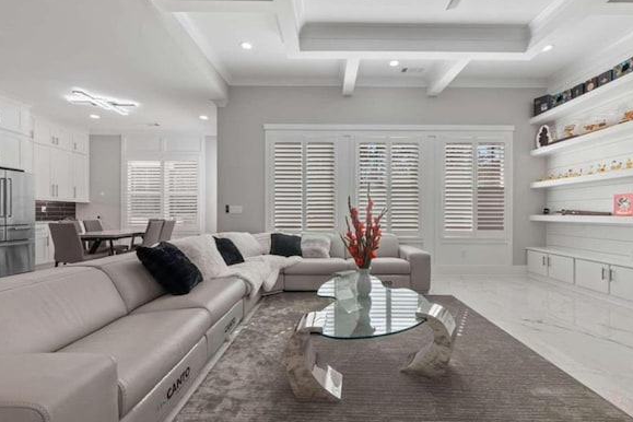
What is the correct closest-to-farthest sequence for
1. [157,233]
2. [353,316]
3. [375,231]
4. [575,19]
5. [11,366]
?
[11,366]
[353,316]
[375,231]
[575,19]
[157,233]

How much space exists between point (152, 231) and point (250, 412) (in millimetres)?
3852

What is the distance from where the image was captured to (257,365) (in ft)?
7.18

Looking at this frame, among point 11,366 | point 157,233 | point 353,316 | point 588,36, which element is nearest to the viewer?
point 11,366

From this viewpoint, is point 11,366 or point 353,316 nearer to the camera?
point 11,366

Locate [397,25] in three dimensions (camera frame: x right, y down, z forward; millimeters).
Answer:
(950, -2161, 3906)

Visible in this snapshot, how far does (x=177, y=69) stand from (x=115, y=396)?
4.18 metres

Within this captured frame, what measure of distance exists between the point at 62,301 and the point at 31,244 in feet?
15.9

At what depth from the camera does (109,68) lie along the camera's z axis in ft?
14.3

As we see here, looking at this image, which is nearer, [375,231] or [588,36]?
[375,231]

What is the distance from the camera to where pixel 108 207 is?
772 centimetres

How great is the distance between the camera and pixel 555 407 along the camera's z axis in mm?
1669

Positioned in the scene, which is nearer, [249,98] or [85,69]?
[85,69]

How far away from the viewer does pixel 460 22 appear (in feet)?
12.5

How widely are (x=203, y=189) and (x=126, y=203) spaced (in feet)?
5.69

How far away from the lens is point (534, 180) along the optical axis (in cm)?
530

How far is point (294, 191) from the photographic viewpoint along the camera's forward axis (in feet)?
17.8

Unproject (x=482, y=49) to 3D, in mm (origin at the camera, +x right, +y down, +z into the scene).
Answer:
(1957, -1892, 3884)

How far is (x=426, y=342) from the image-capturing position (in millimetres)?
2546

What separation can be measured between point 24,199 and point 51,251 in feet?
5.03

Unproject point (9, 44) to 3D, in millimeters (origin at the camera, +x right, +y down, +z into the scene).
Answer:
(-3269, -1774, 3724)

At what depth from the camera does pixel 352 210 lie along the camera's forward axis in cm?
251

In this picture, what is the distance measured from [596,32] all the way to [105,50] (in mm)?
5665
